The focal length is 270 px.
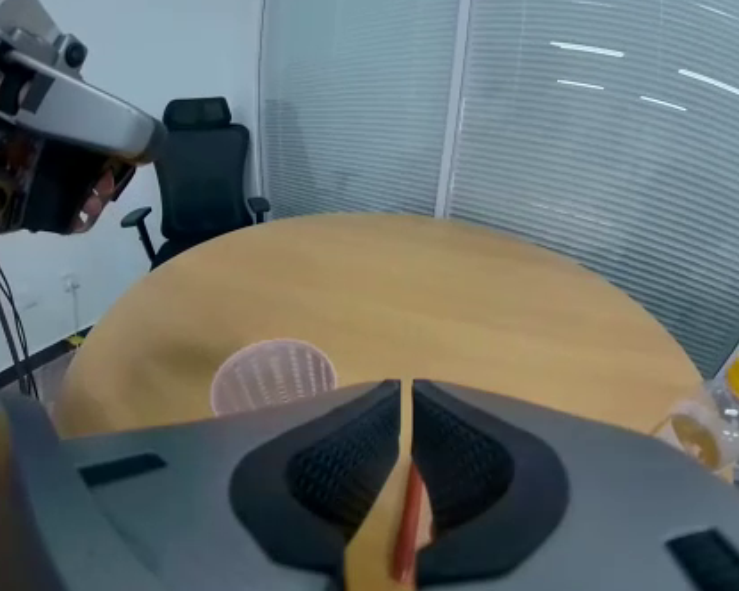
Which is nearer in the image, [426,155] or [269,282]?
[269,282]

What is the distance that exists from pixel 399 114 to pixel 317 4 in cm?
64.3

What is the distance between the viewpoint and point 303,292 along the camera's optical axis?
44.0 cm

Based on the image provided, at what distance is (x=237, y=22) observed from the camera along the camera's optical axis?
2.974 ft

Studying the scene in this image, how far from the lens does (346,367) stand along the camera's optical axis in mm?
318

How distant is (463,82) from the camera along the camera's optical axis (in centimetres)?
59.0

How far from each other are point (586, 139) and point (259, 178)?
1.465 m

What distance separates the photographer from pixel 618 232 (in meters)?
0.523

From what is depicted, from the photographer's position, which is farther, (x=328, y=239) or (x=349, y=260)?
(x=328, y=239)

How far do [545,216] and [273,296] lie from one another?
71.3cm

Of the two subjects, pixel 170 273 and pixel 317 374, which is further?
pixel 170 273

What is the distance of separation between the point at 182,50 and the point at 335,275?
1.456 m

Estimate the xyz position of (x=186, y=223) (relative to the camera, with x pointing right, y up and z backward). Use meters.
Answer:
(-0.937, 0.327, -1.214)

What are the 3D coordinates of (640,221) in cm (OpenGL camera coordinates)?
(69.4, 15.9, -47.3)

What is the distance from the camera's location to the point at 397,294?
0.443 metres

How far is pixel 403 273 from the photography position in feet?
1.644

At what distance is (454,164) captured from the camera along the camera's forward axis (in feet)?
2.395

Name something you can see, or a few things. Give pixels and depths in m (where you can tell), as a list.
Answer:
- pencil [406, 517]
- cup [273, 376]: 0.231 m
